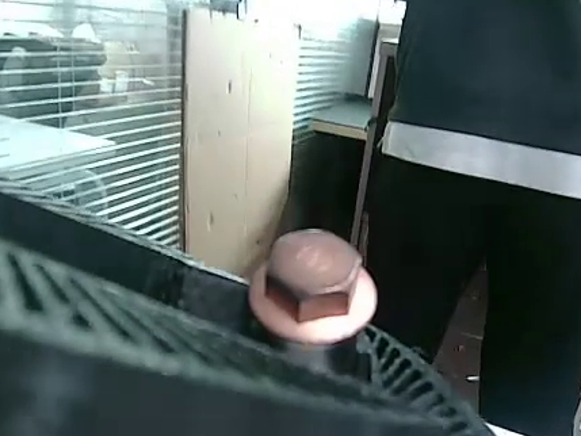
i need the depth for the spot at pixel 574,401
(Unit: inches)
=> roughly 38.9 in
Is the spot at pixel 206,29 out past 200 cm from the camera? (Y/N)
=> N
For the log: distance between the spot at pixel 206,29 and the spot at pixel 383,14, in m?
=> roughly 1.048 m
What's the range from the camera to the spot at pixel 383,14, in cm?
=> roughly 206.0 cm
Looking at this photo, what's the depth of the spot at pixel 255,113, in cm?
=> roughly 141.4 cm
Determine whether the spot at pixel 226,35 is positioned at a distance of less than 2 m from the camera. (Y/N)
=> Y
